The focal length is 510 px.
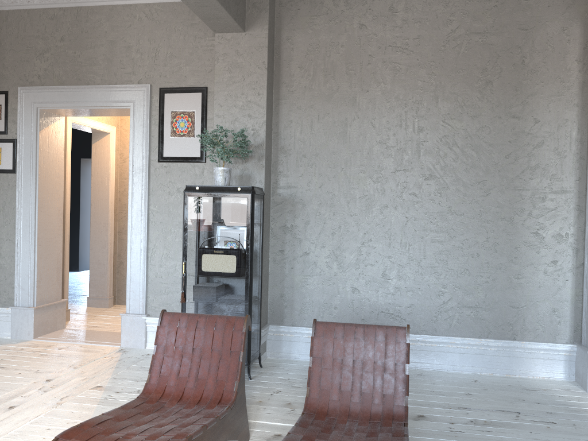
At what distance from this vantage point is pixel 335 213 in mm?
4355

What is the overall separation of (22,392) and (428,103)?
12.2 feet

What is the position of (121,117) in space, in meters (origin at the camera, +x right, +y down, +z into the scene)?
(-2.54, -1.35, 6.64)

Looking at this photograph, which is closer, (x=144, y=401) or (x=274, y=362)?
(x=144, y=401)

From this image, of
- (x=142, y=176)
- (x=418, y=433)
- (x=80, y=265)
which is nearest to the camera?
(x=418, y=433)

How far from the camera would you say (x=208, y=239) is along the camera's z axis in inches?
153

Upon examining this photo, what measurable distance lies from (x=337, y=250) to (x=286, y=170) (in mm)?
825

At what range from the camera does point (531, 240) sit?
4086 millimetres

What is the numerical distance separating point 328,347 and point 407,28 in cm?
286

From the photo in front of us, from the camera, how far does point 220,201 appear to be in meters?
3.88

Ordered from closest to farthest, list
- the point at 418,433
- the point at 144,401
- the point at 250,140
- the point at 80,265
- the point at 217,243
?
the point at 144,401 < the point at 418,433 < the point at 217,243 < the point at 250,140 < the point at 80,265

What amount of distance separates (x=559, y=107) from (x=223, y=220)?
110 inches

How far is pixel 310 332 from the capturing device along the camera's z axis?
172 inches

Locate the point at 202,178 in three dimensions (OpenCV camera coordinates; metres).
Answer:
(-1.01, -0.38, 4.55)

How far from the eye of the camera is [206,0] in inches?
143

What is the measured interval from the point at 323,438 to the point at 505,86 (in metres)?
3.19

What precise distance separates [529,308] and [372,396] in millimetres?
2165

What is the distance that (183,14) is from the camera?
15.0 ft

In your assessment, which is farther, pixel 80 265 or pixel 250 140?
pixel 80 265

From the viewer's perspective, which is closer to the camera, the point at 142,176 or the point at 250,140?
the point at 250,140

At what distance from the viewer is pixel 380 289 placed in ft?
14.1

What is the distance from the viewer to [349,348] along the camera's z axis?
258 centimetres

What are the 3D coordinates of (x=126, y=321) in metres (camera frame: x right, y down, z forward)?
(-1.73, 0.93, 4.65)
